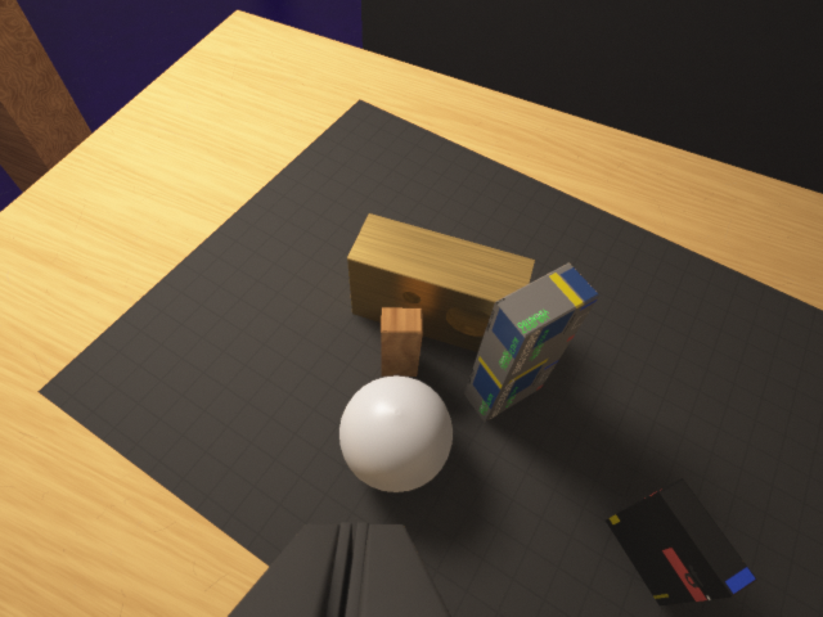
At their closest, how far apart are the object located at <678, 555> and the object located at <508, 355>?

7.5 centimeters

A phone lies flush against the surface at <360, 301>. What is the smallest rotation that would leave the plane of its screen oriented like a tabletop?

90°

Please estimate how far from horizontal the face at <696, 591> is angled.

90°

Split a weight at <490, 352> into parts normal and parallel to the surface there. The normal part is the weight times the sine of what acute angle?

0°

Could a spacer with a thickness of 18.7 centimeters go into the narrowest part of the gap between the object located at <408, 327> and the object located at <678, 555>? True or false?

false

